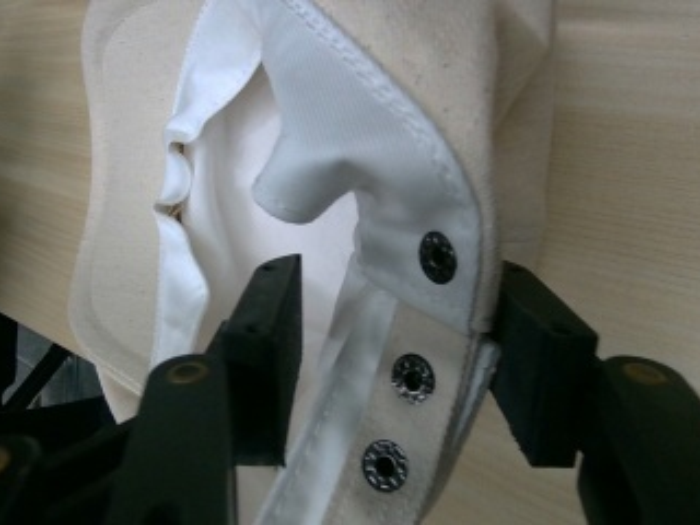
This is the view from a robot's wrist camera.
(1) Please tell me the depth of the spot at (523, 335) as seen from the camera. In m, please. Number only.
Solution: 0.078
(2) What depth would a depth sensor at the camera report for the spot at (329, 252) (m)? Number only.
Solution: 0.207
(3) Compare the spot at (165, 127) with the spot at (698, 22): which one is closer to the camera?
Solution: spot at (698, 22)
(4) Is the spot at (407, 429) further back in the scene than the spot at (97, 204)? Reply YES or NO.
Solution: NO
(5) Please report the distance between the lens and the spot at (64, 364). In m, please. Number only.
Solution: 1.482
(6) what is distance between the spot at (523, 335) and the spot at (329, 252)
In m, please. Number only.
Solution: 0.135
